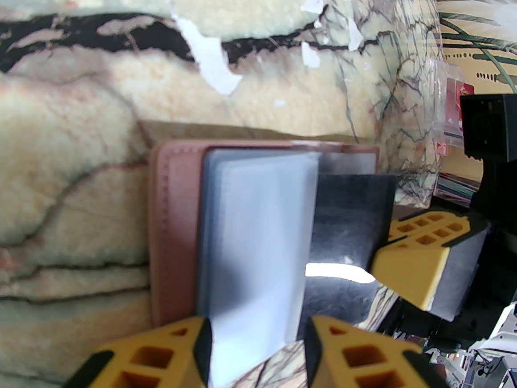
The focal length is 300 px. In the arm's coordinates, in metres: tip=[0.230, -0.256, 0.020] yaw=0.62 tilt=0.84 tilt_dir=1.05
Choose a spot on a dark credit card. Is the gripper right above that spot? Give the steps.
Dark credit card: at (347, 221)
Going straight down, the gripper lands at: (232, 312)
Gap right in the picture ≈ 0.059 m
Gap up in the picture ≈ 0.023 m
Picture right, in the arm's axes = (cos(yaw), sin(yaw)) = (cos(0.62), sin(0.62)) = (0.814, 0.581)
Picture up, in the arm's axes = (-sin(yaw), cos(yaw)) = (-0.581, 0.814)
Move = gap right · picture right + gap up · picture up = 0.059 · (0.814, 0.581) + 0.023 · (-0.581, 0.814) = (0.035, 0.053) m
Goal = tip + move = (0.230, -0.256) + (0.035, 0.053) = (0.265, -0.203) m
Length of the move = √(0.035² + 0.053²) = 0.064 m
Lined up (within 0.02 m)? 0.064 ≥ 0.02, so no
